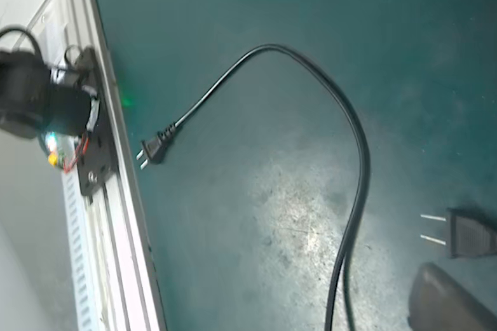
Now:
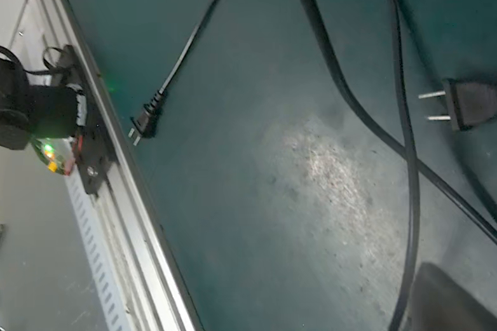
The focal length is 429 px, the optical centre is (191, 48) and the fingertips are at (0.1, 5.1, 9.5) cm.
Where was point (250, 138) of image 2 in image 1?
[254, 196]
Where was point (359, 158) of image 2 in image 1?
[354, 248]
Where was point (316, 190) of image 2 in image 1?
[307, 265]
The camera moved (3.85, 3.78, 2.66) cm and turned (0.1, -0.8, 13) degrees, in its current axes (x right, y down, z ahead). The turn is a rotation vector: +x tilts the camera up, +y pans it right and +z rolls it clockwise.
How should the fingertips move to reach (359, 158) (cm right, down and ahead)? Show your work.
Match in image 1: (354, 248)
Lens distortion: small, but non-square pixels can throw off triangulation
Estimated depth ≈ 27.6 cm
Right of the camera ≈ 10.8 cm
Down from the camera ≈ 6.6 cm
From the fingertips = (right, down, depth) - fingertips = (10.8, 6.6, 27.6) - (0.1, 5.1, 9.5) = (10.7, 1.5, 18.1) cm
Would the fingertips close on that exact spot? no
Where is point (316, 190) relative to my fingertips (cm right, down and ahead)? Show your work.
Match in image 1: (307, 265)
Lens distortion: small, but non-square pixels can throw off triangulation
Estimated depth ≈ 29.7 cm
Right of the camera ≈ 8.6 cm
Down from the camera ≈ 9.2 cm
From the fingertips = (right, down, depth) - fingertips = (8.6, 9.2, 29.7) - (0.1, 5.1, 9.5) = (8.5, 4.1, 20.2) cm
Would the fingertips close on that exact spot? no
